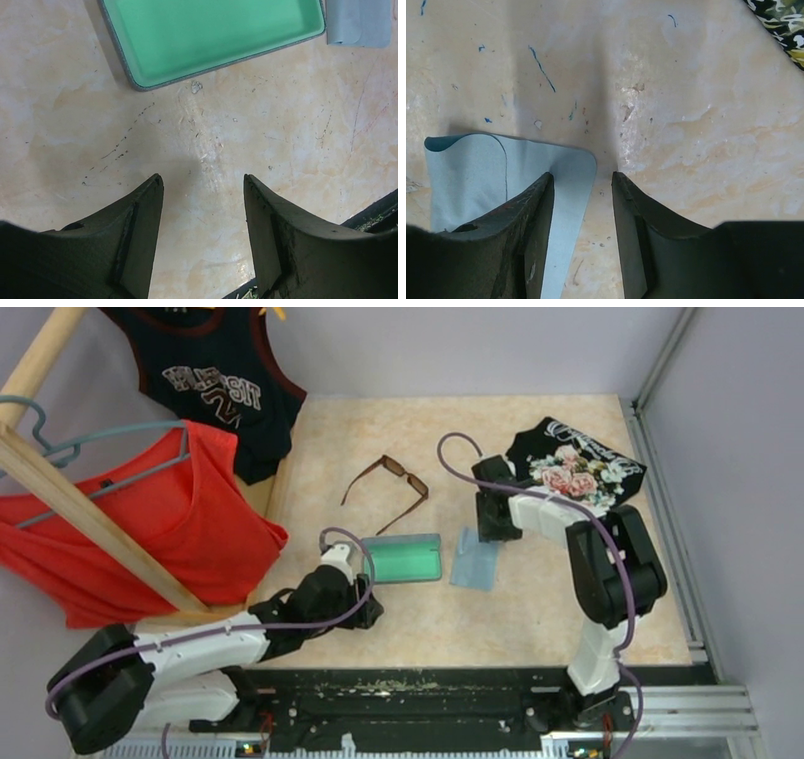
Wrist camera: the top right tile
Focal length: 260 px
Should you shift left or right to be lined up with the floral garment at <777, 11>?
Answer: right
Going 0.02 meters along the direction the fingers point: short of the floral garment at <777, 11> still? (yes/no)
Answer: yes
